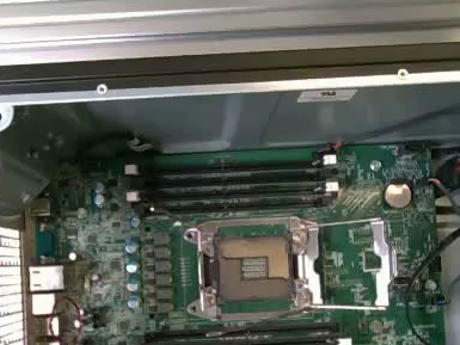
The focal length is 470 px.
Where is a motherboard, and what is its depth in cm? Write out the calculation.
Location: (238, 278)
Edges: (33, 327), (404, 317)
Size in the image = √((404 − 33)² + (327 − 317)²) = 371 px
Physical size ≈ 27.6 cm
Depth = focal length × physical size ÷ size in the image = 470 × 27.6 ÷ 371 = 35.0 cm
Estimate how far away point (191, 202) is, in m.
0.36
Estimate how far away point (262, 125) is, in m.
0.30
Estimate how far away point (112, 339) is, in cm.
35.7
